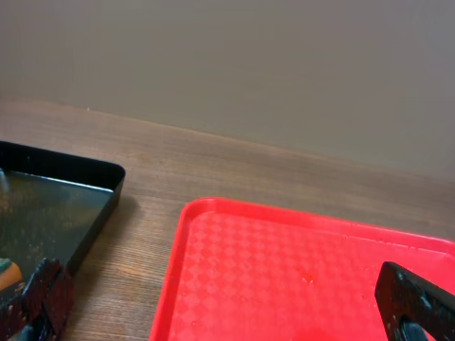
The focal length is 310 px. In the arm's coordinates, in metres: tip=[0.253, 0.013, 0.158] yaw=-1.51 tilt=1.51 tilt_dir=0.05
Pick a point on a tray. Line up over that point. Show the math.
Tray: pixel (273, 271)
Where the gripper would land: below the image
Offset right in the image ≈ 0.088 m
Offset up in the image ≈ 0.168 m
Image right, in the arm's axes = (cos(yaw), sin(yaw)) = (cos(-1.51), sin(-1.51)) = (0.061, -0.998)
Image up, in the arm's axes = (-sin(yaw), cos(yaw)) = (0.998, 0.061)
Move = offset right × image right + offset up × image up = 0.088 × (0.061, -0.998) + 0.168 × (0.998, 0.061) = (0.173, -0.078) m
Target = tip + move = (0.253, 0.013) + (0.173, -0.078) = (0.426, -0.065) m
Distance to move = √(0.173² + (-0.078)²) = 0.190 m
Lined up before moving (within 0.02 m)? 0.190 ≥ 0.02, so no
